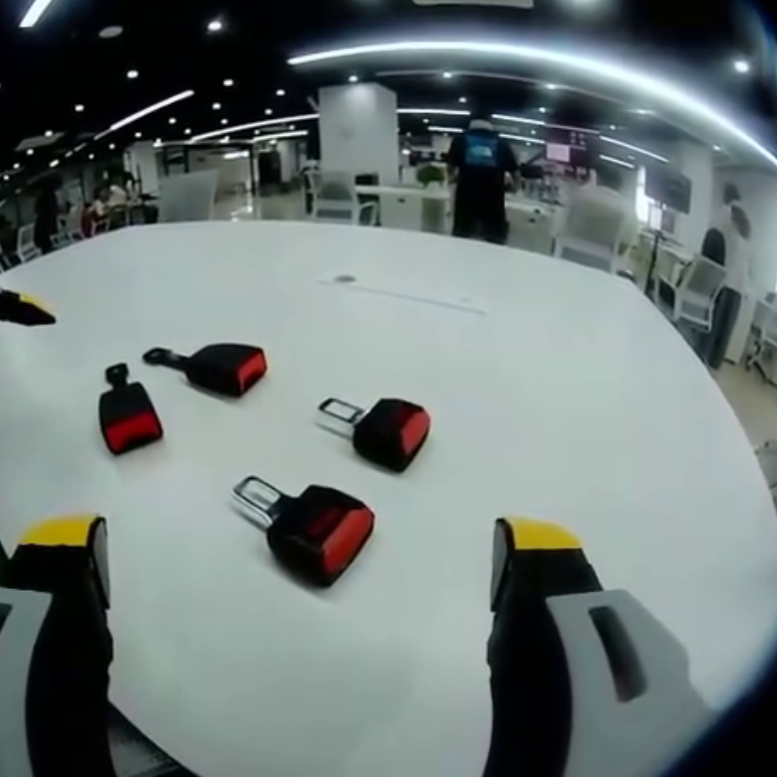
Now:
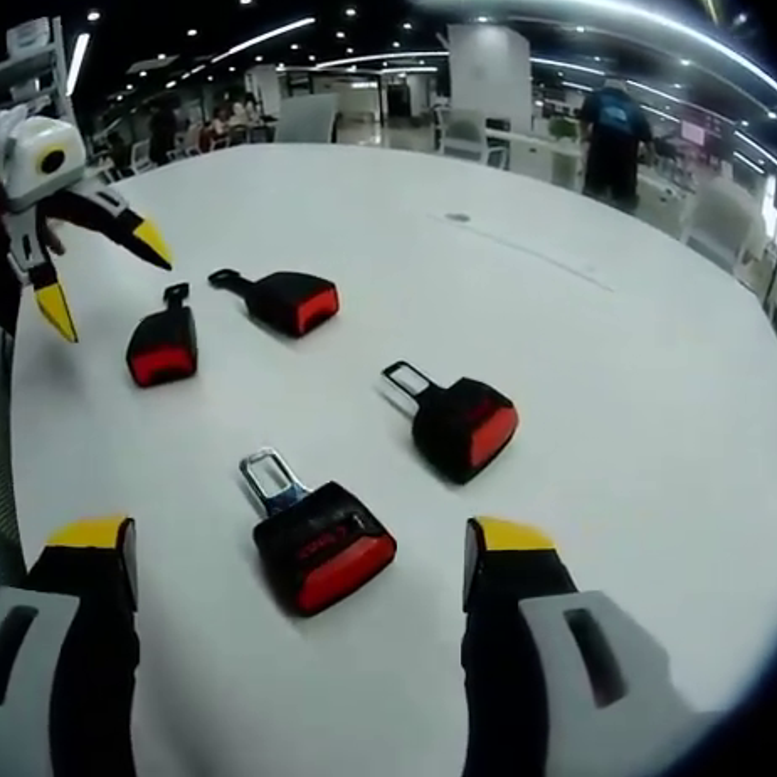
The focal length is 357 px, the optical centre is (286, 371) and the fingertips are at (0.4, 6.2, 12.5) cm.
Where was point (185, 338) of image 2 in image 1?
[150, 407]
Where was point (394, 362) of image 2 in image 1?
[325, 399]
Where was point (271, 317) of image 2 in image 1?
[211, 382]
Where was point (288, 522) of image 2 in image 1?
[292, 516]
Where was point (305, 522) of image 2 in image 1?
[305, 512]
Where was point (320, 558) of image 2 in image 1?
[328, 533]
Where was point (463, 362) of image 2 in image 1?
[379, 390]
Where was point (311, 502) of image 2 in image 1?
[303, 500]
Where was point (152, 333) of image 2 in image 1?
[117, 405]
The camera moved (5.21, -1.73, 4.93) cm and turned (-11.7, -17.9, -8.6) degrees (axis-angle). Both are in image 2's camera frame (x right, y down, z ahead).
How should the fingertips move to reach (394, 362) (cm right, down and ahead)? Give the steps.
Same point in image 1: (325, 399)
Lens distortion: too large to triangulate
Estimated depth ~ 24.3 cm
Right of the camera = (x - centre x) * depth / focal length = (394 - 286) * 24.3 / 357 = 7.4 cm
Down from the camera = (y - centre y) * depth / focal length = (362 - 371) * 24.3 / 357 = -0.6 cm
From the fingertips = (right, down, depth) - fingertips = (7.4, -0.6, 24.3) - (0.4, 6.2, 12.5) = (7.0, -6.8, 11.8) cm
Between the fingers? no
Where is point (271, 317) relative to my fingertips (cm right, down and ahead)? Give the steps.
Same point in image 1: (211, 382)
Lens distortion: small
Corrected for the turn = (211, 382) rotated by (11.7, 17.9, 8.6) degrees = (328, 306)
Shift in x = 328 - 271 = 57 px
Pixels from centre = 328 - 286 = 42 px
Depth = (focal length * move right - pixels from centre * move ahead) / shift = (357 * 5.21 - 42 * 4.93) / 57 = (1859.97 - 207.06) / 57 = 1652.91 / 57 = 29.0 cm
Right of the camera = (x - centre x) * depth / focal length = (271 - 286) * 29.0 / 357 = -1.2 cm
Down from the camera = (y - centre y) * depth / focal length = (317 - 371) * 29.0 / 357 = -4.4 cm
From the fingertips = (right, down, depth) - fingertips = (-1.2, -4.4, 29.0) - (0.4, 6.2, 12.5) = (-1.6, -10.6, 16.5) cm
Between the fingers? no
